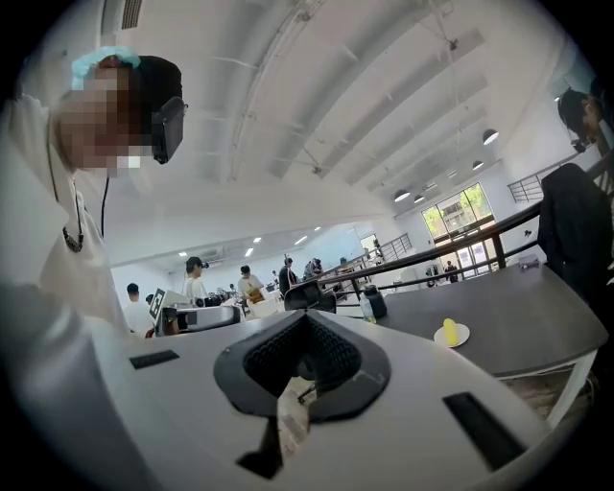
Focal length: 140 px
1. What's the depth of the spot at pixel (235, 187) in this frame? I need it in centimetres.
247.4
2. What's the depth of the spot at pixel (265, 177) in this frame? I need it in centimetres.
265.8
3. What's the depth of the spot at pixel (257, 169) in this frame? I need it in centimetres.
240.0
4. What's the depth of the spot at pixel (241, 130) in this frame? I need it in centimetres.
155.5
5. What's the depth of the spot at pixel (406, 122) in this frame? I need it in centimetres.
190.2
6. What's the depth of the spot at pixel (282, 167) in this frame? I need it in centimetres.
250.5
